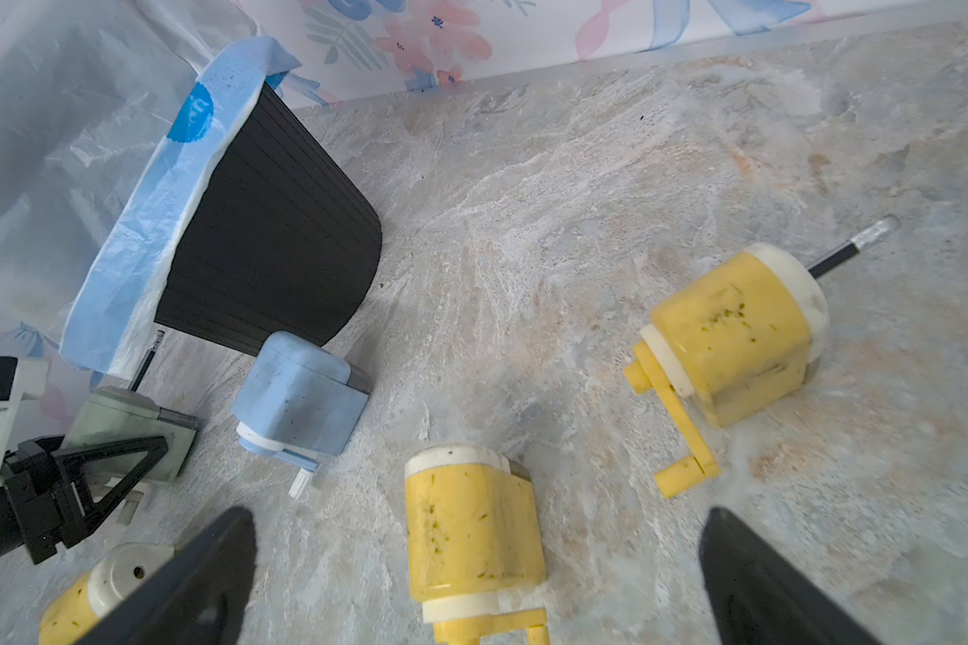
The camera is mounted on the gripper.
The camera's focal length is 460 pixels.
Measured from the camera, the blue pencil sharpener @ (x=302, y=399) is 318 mm away.
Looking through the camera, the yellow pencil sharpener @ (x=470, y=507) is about 217 mm away.
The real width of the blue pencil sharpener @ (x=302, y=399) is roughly 86 mm.
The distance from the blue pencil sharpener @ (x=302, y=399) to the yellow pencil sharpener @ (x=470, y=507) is 158 mm.
